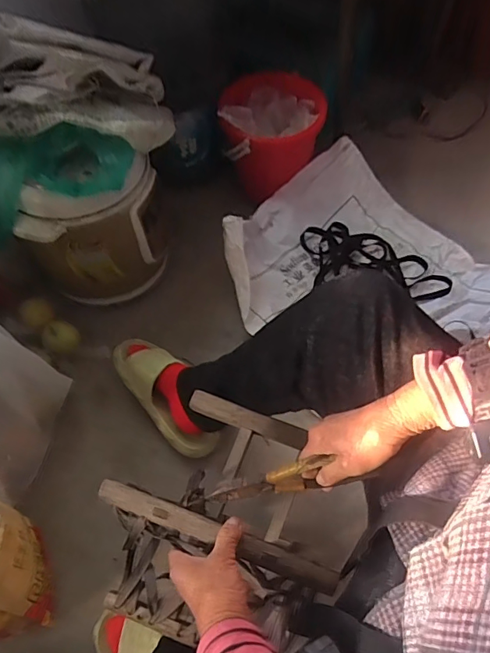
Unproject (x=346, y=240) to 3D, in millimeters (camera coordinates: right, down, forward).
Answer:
(228, -157, 1076)

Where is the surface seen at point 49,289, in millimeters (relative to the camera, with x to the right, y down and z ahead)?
(-402, -47, 1030)

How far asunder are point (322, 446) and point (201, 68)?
101.3cm

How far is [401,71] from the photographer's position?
1.32 m

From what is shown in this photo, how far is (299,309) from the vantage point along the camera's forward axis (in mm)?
558

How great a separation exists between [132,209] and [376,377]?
0.60m

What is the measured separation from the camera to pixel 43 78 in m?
0.84

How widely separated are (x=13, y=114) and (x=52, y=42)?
12.1cm

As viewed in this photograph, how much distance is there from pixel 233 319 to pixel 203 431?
270 millimetres

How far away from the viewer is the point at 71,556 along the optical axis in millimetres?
716

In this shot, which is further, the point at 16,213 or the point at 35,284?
the point at 35,284

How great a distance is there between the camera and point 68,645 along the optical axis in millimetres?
638

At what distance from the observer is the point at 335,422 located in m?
0.42

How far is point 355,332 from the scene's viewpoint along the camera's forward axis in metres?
0.48

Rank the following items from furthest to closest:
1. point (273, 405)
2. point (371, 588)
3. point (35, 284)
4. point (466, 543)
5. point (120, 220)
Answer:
point (35, 284), point (120, 220), point (273, 405), point (371, 588), point (466, 543)

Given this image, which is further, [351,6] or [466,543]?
[351,6]

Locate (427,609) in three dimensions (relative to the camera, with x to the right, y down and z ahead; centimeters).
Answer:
(11.4, 17.7, 24.2)

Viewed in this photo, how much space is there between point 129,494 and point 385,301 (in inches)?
13.33

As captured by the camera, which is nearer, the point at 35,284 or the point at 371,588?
the point at 371,588

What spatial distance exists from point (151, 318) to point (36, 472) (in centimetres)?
36.8

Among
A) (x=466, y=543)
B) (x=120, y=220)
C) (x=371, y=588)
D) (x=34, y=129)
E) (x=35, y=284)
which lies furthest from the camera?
(x=35, y=284)

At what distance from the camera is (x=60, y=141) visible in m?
0.82

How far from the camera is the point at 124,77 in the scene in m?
0.91
